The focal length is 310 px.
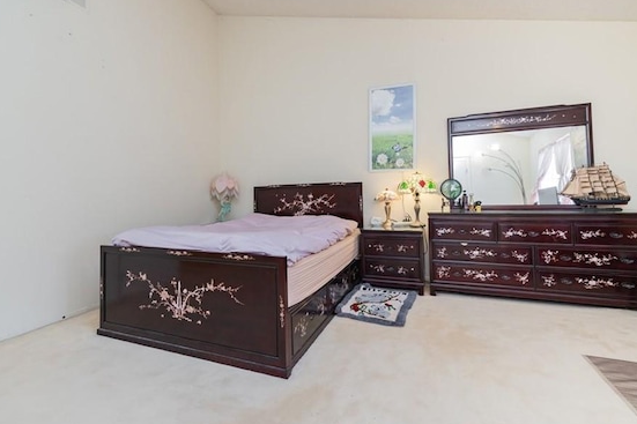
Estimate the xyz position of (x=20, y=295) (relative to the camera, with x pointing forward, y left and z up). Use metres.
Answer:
(2.20, 2.23, -0.62)

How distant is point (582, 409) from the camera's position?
1525 mm

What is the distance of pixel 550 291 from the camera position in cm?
291

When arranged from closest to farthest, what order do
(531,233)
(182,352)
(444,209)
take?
(182,352), (531,233), (444,209)

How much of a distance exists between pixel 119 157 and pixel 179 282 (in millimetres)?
1782

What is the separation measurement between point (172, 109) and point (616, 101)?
4758 millimetres

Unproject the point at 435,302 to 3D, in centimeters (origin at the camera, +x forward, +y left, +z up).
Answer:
(306, -111, -86)

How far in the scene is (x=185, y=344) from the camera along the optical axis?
6.52 feet

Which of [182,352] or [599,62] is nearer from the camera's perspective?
[182,352]

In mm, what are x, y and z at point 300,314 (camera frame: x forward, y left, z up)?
(1955, 122, -645)

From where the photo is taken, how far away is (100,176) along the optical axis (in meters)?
2.80

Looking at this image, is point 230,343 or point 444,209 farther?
point 444,209

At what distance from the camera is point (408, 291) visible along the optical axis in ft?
10.9

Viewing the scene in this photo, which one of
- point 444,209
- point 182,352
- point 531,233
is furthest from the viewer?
point 444,209

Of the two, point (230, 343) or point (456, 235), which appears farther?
point (456, 235)

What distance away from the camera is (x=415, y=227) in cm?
361

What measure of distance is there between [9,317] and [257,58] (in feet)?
13.0

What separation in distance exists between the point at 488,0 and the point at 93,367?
4474mm

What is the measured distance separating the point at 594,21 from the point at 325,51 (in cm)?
283

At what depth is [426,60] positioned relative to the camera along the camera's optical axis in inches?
147

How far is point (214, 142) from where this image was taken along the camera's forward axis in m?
4.50

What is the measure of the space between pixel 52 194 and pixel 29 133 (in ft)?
1.61

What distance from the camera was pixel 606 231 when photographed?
2784mm
